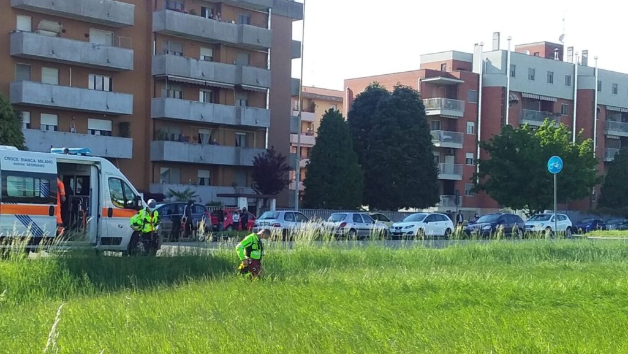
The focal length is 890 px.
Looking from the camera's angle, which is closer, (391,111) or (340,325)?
(340,325)

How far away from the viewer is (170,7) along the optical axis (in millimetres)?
54709

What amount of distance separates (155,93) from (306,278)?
39612mm

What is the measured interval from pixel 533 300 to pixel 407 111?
49906mm

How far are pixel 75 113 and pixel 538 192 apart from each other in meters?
28.8

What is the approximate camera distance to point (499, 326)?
10643 mm

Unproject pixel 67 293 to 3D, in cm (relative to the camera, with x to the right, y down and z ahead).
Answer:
(-377, 178, 1336)

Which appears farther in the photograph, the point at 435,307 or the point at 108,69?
the point at 108,69

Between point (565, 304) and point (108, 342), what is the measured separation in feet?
23.8

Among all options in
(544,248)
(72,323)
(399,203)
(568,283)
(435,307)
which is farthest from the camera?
(399,203)

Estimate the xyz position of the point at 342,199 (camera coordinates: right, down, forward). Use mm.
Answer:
(1807, 1449, 56852)

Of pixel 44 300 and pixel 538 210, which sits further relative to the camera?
pixel 538 210

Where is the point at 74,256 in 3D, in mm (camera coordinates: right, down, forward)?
(-4311, 1428, 15752)

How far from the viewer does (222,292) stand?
13.1 metres

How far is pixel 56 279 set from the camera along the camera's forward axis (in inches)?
551

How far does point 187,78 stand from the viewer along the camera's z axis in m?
53.5

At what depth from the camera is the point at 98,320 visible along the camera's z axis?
10059 millimetres

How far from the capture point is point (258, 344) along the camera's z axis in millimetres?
8593

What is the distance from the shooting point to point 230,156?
55.8 meters

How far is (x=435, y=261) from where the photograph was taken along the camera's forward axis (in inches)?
801

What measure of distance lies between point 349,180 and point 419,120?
8.74 meters

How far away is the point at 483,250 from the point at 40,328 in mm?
15627

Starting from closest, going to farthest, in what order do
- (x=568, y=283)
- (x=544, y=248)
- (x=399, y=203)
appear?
(x=568, y=283), (x=544, y=248), (x=399, y=203)
